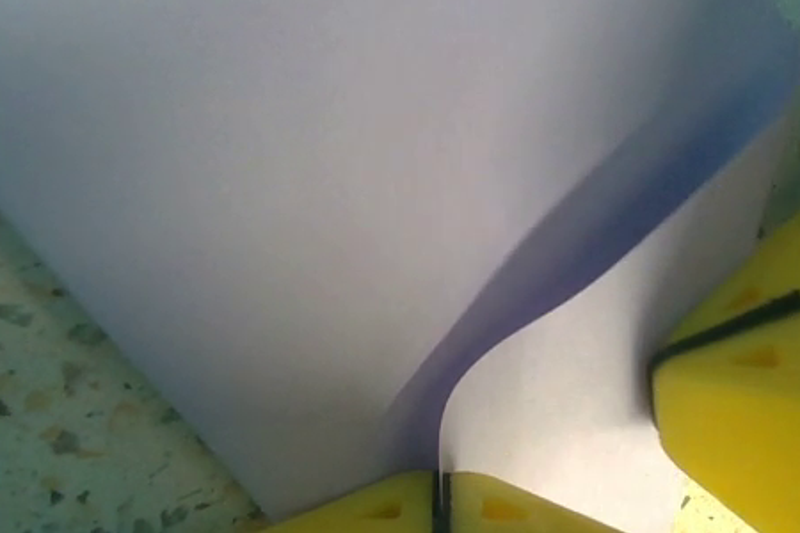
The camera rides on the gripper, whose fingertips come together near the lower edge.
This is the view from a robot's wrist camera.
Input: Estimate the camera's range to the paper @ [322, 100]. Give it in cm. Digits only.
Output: 7.4
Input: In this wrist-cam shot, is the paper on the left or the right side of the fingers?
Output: left
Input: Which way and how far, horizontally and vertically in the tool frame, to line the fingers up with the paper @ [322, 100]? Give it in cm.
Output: 1.3 to the left / 5.4 up
